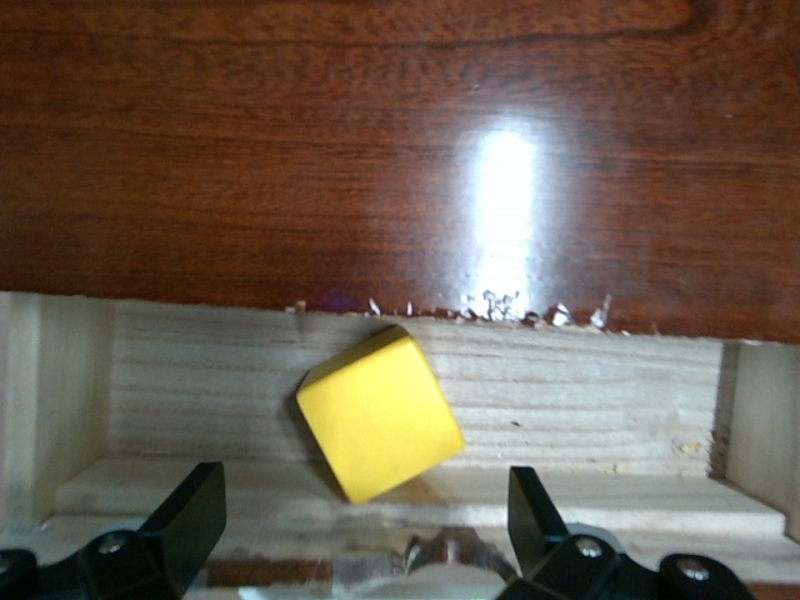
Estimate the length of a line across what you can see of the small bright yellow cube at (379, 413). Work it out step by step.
Physical span ≈ 5.1 cm
Endpoints: (318, 446), (438, 382)
Span in pixels = √((438 - 318)² + (446 - 382)²) = 136 px
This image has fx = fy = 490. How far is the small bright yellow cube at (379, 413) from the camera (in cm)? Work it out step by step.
Distance = focal length × physical span / span in pixels = 490 × 5.1 / 136 = 18.4 cm
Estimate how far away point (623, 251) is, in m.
0.147
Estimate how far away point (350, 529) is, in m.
0.183
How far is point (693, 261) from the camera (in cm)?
15.0
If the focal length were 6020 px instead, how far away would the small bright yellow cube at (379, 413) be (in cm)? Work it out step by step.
Distance = focal length × physical span / span in pixels = 6020 × 5.1 / 136 = 225.7 cm
